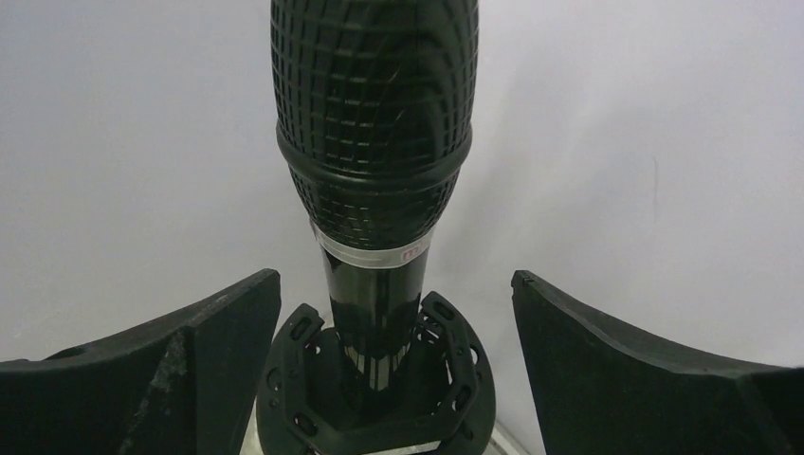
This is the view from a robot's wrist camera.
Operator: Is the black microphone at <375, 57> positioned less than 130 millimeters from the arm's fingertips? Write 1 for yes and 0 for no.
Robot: 1
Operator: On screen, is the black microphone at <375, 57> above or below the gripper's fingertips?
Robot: above
